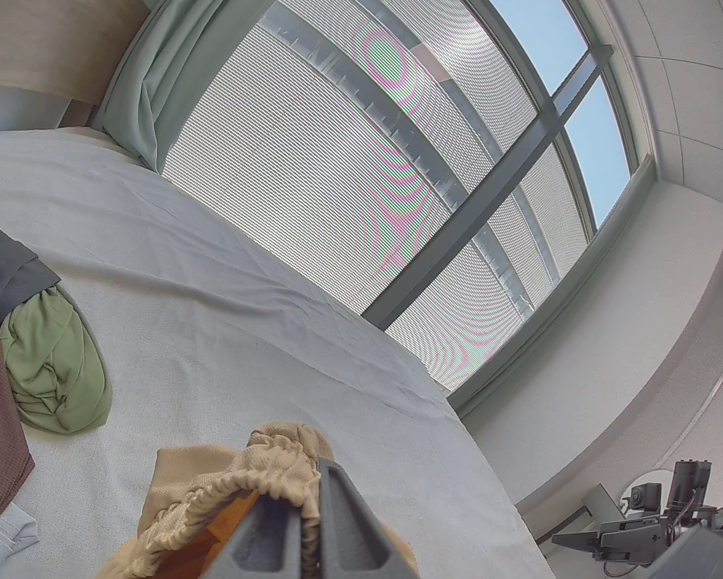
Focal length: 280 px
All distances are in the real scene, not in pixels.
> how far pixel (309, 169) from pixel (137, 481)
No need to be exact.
~119 cm
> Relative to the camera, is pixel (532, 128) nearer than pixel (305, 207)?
no
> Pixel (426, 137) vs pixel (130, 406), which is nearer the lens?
pixel (130, 406)
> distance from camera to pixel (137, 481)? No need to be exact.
~15 cm
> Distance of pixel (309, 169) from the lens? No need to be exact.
~113 cm
